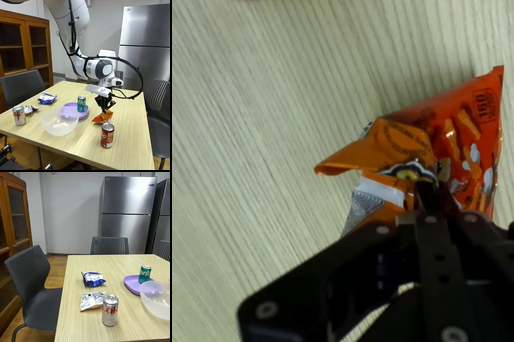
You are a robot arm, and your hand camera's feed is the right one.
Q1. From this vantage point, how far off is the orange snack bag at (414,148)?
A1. Roughly 6.1 inches from the viewpoint.

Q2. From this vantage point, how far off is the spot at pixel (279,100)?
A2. Roughly 8.8 inches from the viewpoint.

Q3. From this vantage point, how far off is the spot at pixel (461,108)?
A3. Roughly 6.6 inches from the viewpoint.

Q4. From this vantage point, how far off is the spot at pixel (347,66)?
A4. Roughly 8.4 inches from the viewpoint.

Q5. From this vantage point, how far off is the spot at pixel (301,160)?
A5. Roughly 9.3 inches from the viewpoint.

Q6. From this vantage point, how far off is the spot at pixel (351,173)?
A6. Roughly 9.3 inches from the viewpoint.

